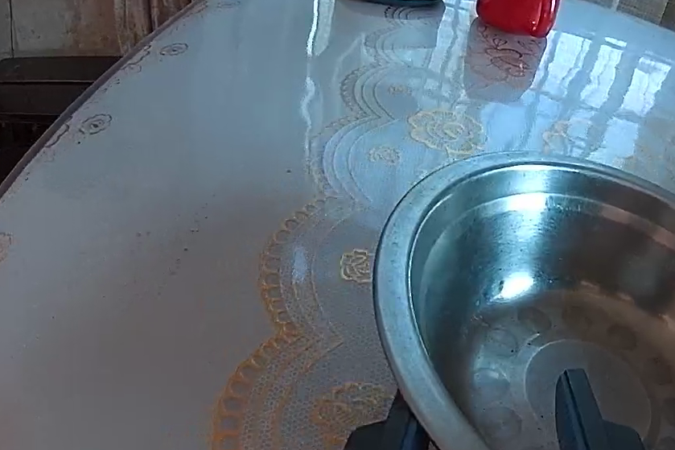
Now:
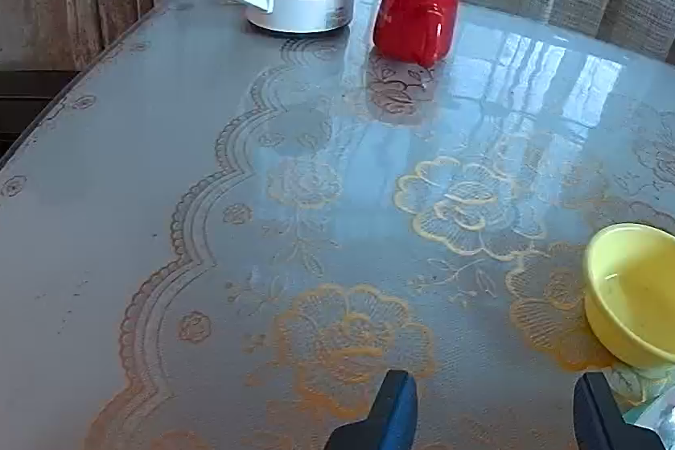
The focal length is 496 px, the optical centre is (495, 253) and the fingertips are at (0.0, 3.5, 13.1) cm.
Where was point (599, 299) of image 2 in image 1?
out of view
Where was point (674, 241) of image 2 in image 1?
out of view
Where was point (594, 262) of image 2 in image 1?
out of view
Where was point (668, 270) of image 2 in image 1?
out of view
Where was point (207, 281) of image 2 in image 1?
[364, 219]
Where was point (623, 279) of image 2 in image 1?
out of view
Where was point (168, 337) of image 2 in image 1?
[325, 278]
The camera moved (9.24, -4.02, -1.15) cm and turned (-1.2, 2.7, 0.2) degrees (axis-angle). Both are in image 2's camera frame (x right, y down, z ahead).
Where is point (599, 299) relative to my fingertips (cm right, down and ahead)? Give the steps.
Same point in image 1: out of view, so can't triangulate
Estimated depth ≈ 28.7 cm
Right of the camera = (x − centre x) × depth / focal length = (599 − 495) × 28.7 / 496 = 6.0 cm
Down from the camera = (y − centre y) × depth / focal length = (299 − 253) × 28.7 / 496 = 2.7 cm
From the fingertips = (right, down, depth) − fingertips = (6.0, 2.7, 28.7) − (0.0, 3.5, 13.1) = (6.0, -0.8, 15.6) cm
Between the fingers? no
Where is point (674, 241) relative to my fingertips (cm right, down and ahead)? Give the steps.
Same point in image 1: out of view, so can't triangulate
Estimated depth ≈ 35.3 cm
Right of the camera ≈ 13.4 cm
Down from the camera ≈ -0.9 cm
From the fingertips = (right, down, depth) − fingertips = (13.4, -0.9, 35.3) − (0.0, 3.5, 13.1) = (13.4, -4.4, 22.2) cm
Between the fingers? no
